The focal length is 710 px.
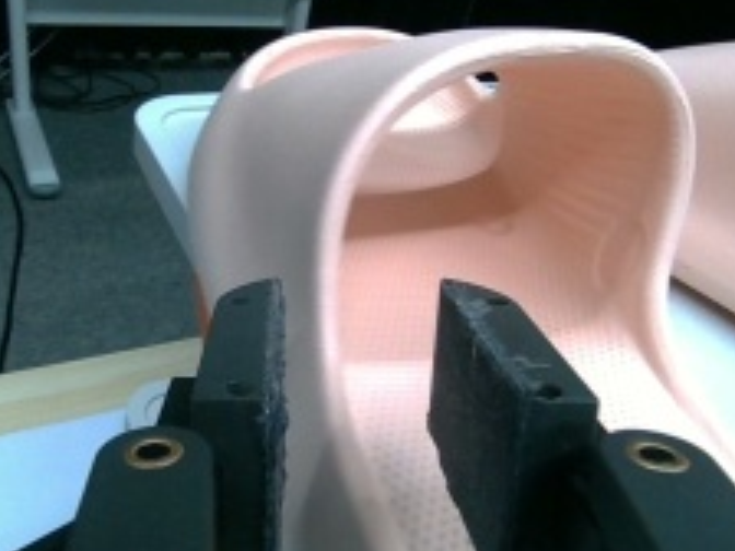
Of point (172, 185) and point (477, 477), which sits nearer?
point (477, 477)

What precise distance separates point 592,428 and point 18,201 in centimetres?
166.0

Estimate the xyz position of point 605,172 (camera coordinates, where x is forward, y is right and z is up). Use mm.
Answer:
(197, 63, 27)

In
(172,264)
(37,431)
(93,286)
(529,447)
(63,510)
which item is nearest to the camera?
(529,447)

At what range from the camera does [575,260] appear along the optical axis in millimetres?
207

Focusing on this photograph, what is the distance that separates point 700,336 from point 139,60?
222.1 centimetres

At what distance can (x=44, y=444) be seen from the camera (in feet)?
1.08

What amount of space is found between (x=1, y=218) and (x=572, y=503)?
1.61m

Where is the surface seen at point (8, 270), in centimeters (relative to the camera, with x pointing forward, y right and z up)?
(134.8, -71.2, 1.0)

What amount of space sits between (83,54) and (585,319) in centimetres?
219.0

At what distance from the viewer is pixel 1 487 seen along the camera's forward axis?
305 mm

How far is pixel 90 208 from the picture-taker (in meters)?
1.56

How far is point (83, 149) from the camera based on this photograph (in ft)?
5.70

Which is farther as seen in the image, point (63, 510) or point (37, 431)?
point (37, 431)

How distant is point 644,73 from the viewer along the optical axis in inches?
6.95

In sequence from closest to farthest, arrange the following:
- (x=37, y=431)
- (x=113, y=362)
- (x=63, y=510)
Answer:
(x=63, y=510), (x=37, y=431), (x=113, y=362)

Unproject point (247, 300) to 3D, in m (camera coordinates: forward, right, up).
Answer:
(0.098, -0.017, -0.003)

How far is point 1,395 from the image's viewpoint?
0.36 m

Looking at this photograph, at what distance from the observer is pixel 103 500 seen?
0.06m

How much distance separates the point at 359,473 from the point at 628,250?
125 mm

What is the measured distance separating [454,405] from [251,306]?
30 mm

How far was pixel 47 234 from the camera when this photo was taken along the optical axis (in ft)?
4.79

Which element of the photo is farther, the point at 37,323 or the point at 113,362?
the point at 37,323
